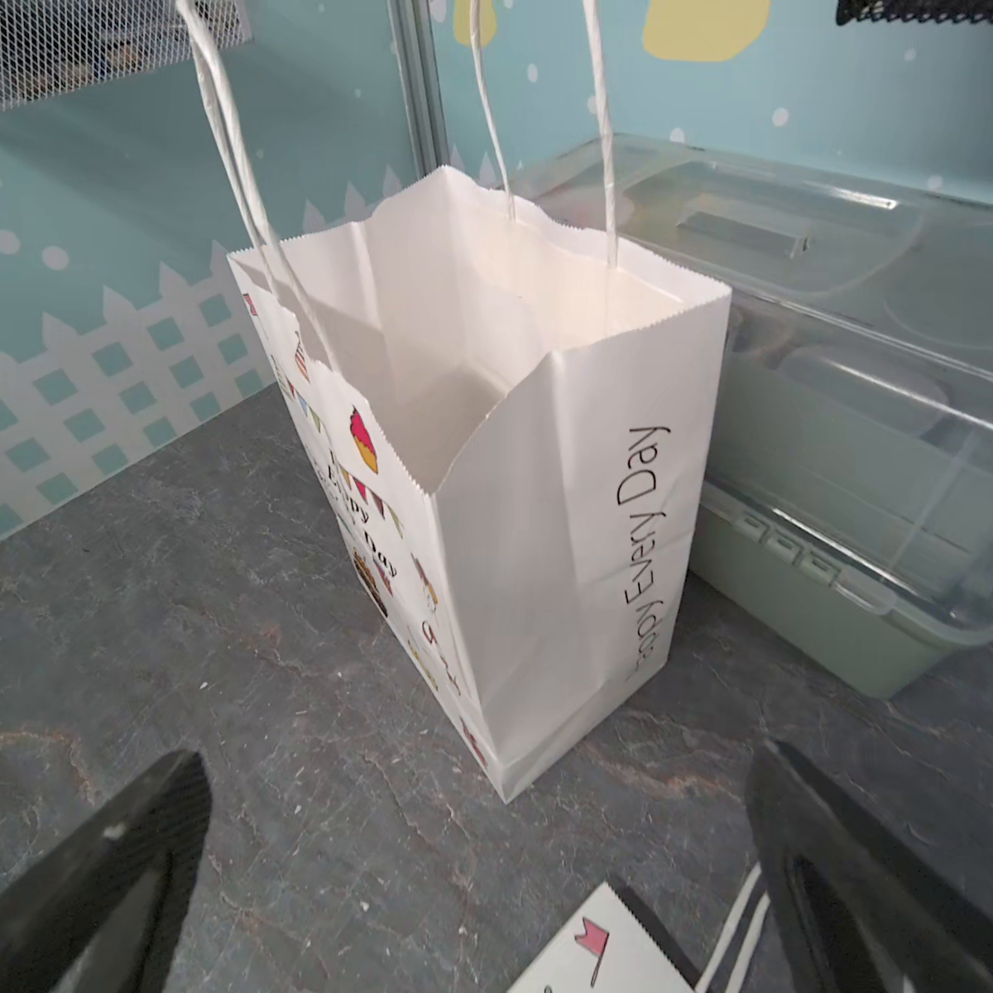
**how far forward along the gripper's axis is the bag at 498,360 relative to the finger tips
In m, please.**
0.311 metres

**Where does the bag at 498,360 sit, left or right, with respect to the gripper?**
right

